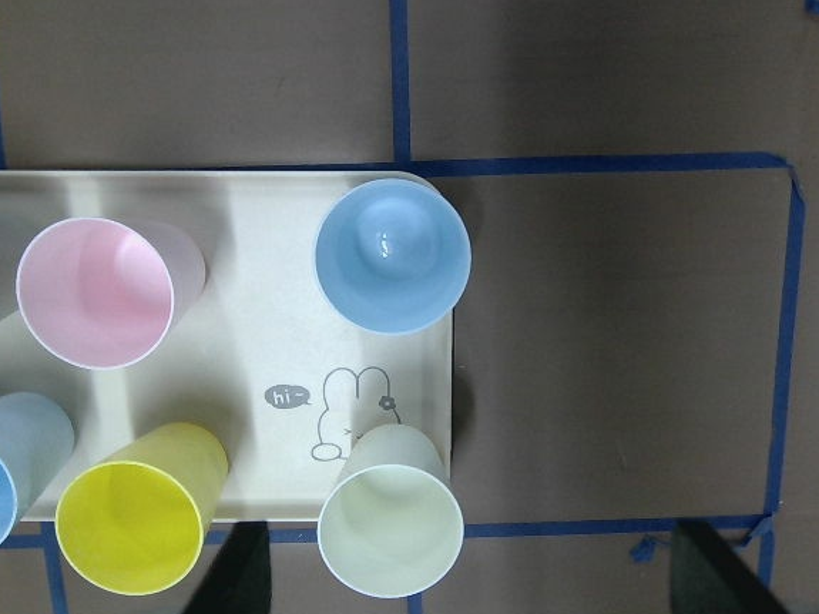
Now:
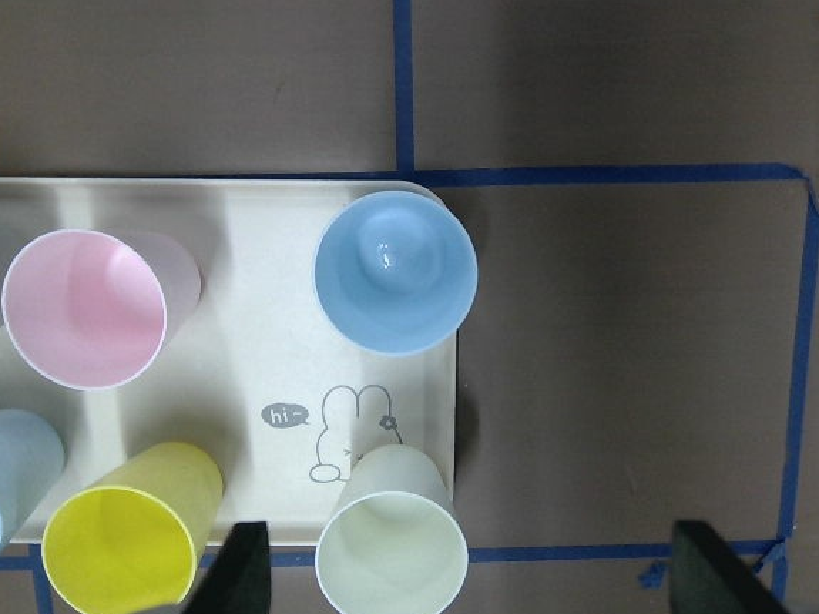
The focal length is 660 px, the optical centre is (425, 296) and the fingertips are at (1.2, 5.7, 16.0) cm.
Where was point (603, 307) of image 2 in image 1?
[593, 291]
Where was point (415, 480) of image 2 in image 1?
[413, 458]
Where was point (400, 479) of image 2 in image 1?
[399, 457]
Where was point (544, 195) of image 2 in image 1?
[537, 184]
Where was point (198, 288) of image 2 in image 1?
[203, 274]
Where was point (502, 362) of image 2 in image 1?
[496, 344]
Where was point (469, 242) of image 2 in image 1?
[463, 229]
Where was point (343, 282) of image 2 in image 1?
[343, 268]
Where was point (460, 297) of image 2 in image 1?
[455, 281]
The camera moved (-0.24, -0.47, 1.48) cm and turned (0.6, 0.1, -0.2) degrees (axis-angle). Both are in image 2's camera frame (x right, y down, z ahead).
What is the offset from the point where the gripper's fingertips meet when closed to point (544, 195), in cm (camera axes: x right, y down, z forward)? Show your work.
Match in image 1: (537, 184)
Lens distortion: small
With the camera's turn undone = (537, 184) rotated by (-0.6, -0.1, 0.2) degrees = (536, 192)
Shift in x = 536 - 544 = -8 px, too small to triangulate
Depth ~ 38.3 cm
Right of the camera = (x - centre x) * depth / focal length = (544 - 425) * 38.3 / 660 = 6.9 cm
Down from the camera = (y - centre y) * depth / focal length = (195 - 296) * 38.3 / 660 = -5.9 cm
From the fingertips = (right, down, depth) - fingertips = (6.9, -5.9, 38.3) - (1.2, 5.7, 16.0) = (5.7, -11.6, 22.3) cm
Is that point where the fingertips would close? no
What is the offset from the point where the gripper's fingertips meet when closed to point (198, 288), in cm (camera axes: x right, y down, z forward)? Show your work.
Match in image 1: (203, 274)
Lens distortion: small
With the camera's turn undone = (203, 274) rotated by (-0.6, -0.1, 0.2) degrees = (202, 280)
Shift in y = 280 - 288 = -8 px, too small to triangulate
Depth ~ 38.0 cm
Right of the camera = (x - centre x) * depth / focal length = (198 - 425) * 38.0 / 660 = -13.1 cm
Down from the camera = (y - centre y) * depth / focal length = (288 - 296) * 38.0 / 660 = -0.5 cm
From the fingertips = (right, down, depth) - fingertips = (-13.1, -0.5, 38.0) - (1.2, 5.7, 16.0) = (-14.3, -6.2, 22.0) cm
Is that point where the fingertips would close? no
